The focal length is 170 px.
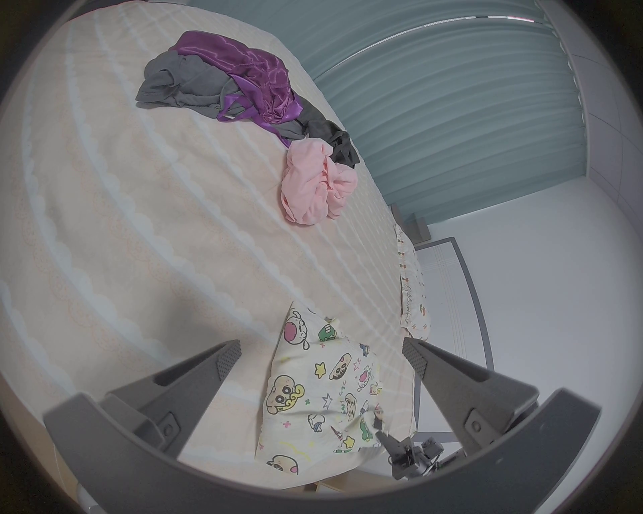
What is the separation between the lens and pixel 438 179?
126.8 cm

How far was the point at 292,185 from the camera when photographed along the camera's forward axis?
10.30 inches

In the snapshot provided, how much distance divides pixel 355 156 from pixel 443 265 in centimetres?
121.3

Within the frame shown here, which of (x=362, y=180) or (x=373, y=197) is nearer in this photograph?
(x=362, y=180)

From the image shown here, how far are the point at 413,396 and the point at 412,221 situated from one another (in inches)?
59.44

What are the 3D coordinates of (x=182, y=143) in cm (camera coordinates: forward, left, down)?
(15.8, 17.5, -14.4)

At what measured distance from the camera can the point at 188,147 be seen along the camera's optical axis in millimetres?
165

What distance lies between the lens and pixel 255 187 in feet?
0.818

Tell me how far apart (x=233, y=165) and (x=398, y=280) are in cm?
87.5

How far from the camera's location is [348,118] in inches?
43.75

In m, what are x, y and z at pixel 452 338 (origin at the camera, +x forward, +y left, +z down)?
(0.842, -0.809, 0.501)

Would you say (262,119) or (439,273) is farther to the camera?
(439,273)

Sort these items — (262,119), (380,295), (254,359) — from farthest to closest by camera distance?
(380,295) > (262,119) > (254,359)

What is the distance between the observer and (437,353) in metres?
0.062

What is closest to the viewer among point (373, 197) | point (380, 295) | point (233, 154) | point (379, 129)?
point (233, 154)

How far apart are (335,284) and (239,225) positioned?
226mm

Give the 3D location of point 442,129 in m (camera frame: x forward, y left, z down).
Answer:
(0.964, -0.938, -0.977)

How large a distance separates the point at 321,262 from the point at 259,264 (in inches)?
5.66

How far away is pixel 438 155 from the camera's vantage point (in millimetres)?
1121

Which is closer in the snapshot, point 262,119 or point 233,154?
point 233,154

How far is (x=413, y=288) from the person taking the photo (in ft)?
2.768

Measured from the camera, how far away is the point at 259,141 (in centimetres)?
28.3

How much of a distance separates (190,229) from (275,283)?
12.8 cm
